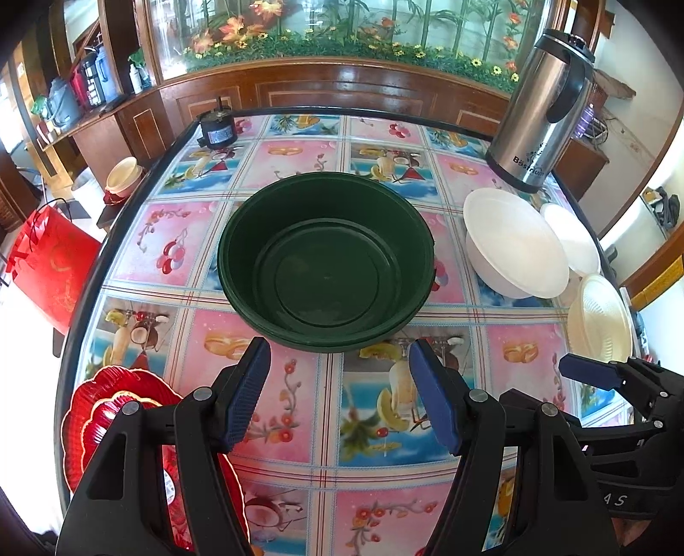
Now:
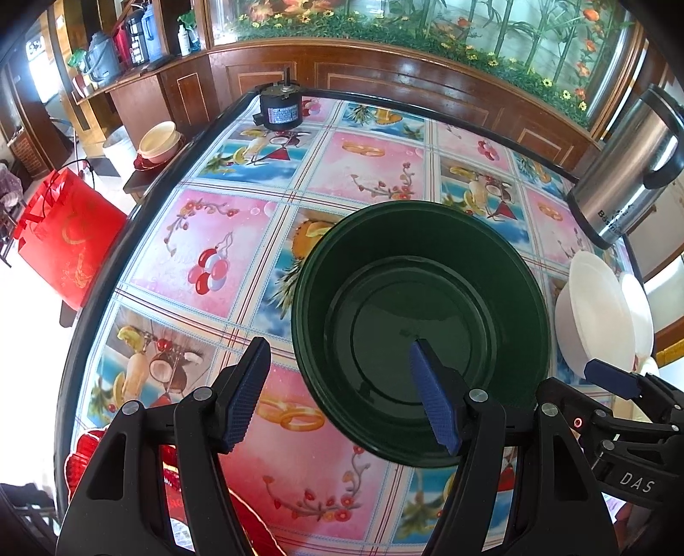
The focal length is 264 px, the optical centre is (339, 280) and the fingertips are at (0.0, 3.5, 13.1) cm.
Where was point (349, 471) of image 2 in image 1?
[284, 390]
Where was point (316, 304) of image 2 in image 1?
[239, 262]
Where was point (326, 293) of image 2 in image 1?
[249, 254]
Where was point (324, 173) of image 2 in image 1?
[253, 174]
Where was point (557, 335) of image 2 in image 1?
[471, 262]
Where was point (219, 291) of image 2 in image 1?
[179, 269]
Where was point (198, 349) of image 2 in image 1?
[165, 312]
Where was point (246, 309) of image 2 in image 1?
[199, 277]
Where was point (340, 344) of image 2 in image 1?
[266, 290]
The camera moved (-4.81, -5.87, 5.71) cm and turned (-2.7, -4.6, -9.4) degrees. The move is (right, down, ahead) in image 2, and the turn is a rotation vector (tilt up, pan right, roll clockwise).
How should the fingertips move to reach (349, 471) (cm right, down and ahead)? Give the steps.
Same point in image 1: (284, 390)
Lens distortion: too large to triangulate
Depth by eye: about 14.6 cm
Right of the camera: about 0.7 cm
Down from the camera: about 13.1 cm
Offset = (right, down, depth) - fingertips = (0.7, 13.1, 14.6) - (0.0, 3.5, 13.1) = (0.7, 9.6, 1.5) cm
Between the fingers? no
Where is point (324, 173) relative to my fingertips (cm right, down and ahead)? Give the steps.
Same point in image 1: (253, 174)
Lens distortion: too large to triangulate
Depth by eye: about 26.8 cm
Right of the camera: about -1.6 cm
Down from the camera: about -11.4 cm
Offset = (right, down, depth) - fingertips = (-1.6, -11.4, 26.8) - (0.0, 3.5, 13.1) = (-1.6, -14.9, 13.7) cm
Between the fingers? no
